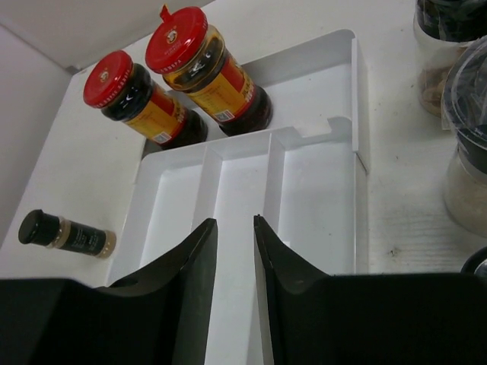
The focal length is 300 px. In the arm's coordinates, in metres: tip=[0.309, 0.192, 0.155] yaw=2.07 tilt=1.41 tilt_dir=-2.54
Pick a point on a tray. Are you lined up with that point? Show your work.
Tray: at (298, 175)
Spot straight below the gripper: (325, 273)
Error right in the picture ≈ -0.011 m
Error up in the picture ≈ 0.093 m
Picture right, in the arm's axes = (cos(yaw), sin(yaw)) = (cos(2.07), sin(2.07)) = (-0.479, 0.878)
Picture up, in the arm's axes = (-sin(yaw), cos(yaw)) = (-0.878, -0.479)
Move = error right · picture right + error up · picture up = -0.011 · (-0.479, 0.878) + 0.093 · (-0.878, -0.479) = (-0.076, -0.054) m
Target = tip + move = (0.309, 0.192) + (-0.076, -0.054) = (0.233, 0.138) m
Length of the move = √((-0.076)² + (-0.054)²) = 0.093 m
Lined up (within 0.02 m)? 0.093 ≥ 0.02, so no
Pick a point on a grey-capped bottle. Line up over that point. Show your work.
Grey-capped bottle: at (44, 230)
Spot straight below the gripper: (325, 273)
Error right in the picture ≈ -0.284 m
Error up in the picture ≈ 0.066 m
Picture right, in the arm's axes = (cos(yaw), sin(yaw)) = (cos(2.07), sin(2.07)) = (-0.479, 0.878)
Picture up, in the arm's axes = (-sin(yaw), cos(yaw)) = (-0.878, -0.479)
Move = error right · picture right + error up · picture up = -0.284 · (-0.479, 0.878) + 0.066 · (-0.878, -0.479) = (0.078, -0.281) m
Target = tip + move = (0.309, 0.192) + (0.078, -0.281) = (0.387, -0.089) m
Length of the move = √(0.078² + (-0.281)²) = 0.292 m
Lined up before the move (within 0.02 m)? 0.292 ≥ 0.02, so no
